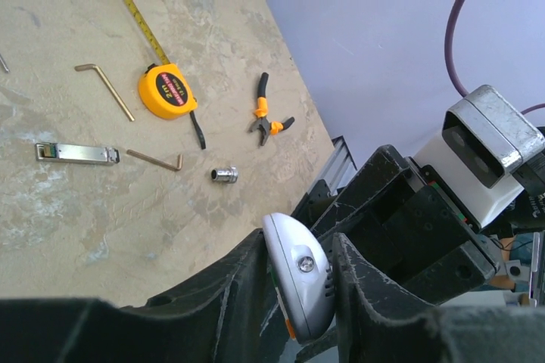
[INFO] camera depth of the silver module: 26.6cm
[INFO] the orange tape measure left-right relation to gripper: left
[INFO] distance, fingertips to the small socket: 27.9cm
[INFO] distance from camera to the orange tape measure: 35.4cm
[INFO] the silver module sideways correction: left: 19.2cm
